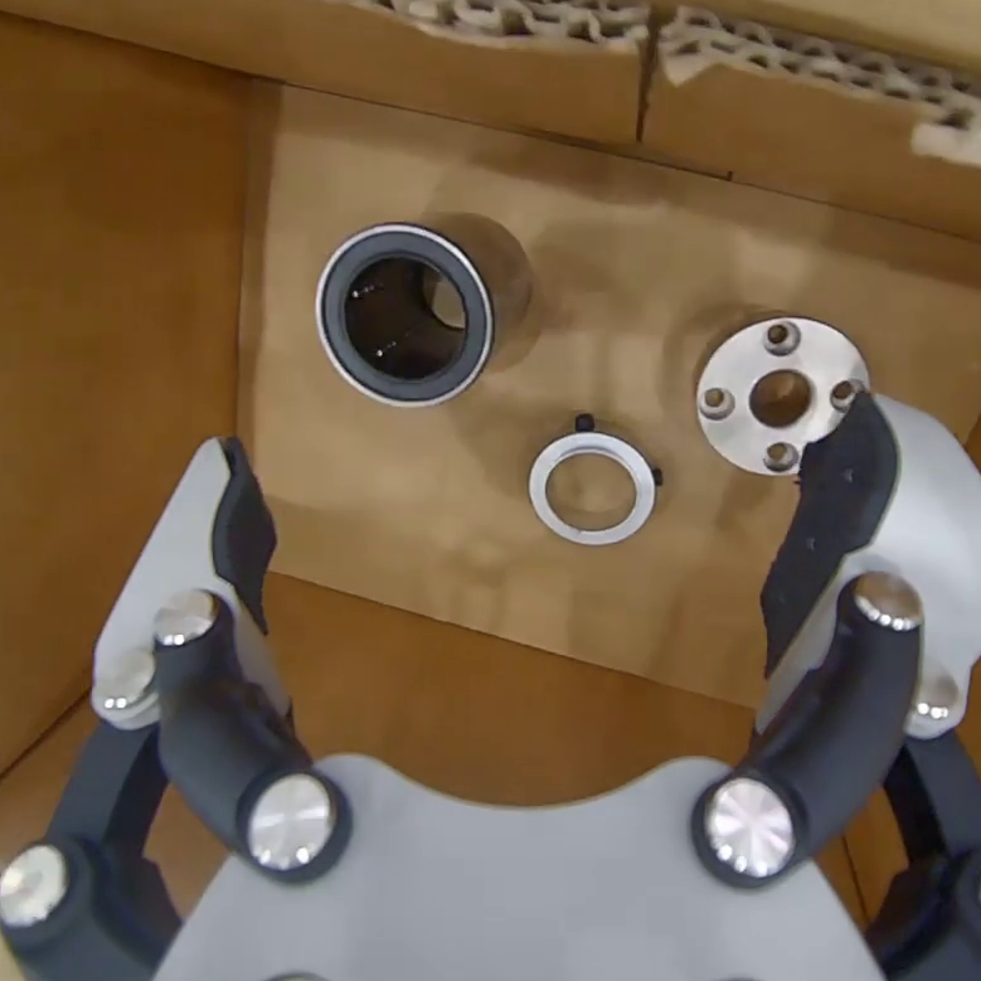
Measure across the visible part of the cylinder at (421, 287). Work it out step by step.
Physical size ~ 4.9 cm
Opposite edges: (414, 224), (436, 404)
Size in pixels = sqrt((436 - 414)**2 + (404 - 224)**2) = 181 px
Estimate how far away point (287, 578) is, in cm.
28.9
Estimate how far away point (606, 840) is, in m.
0.055
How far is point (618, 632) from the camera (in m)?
0.271
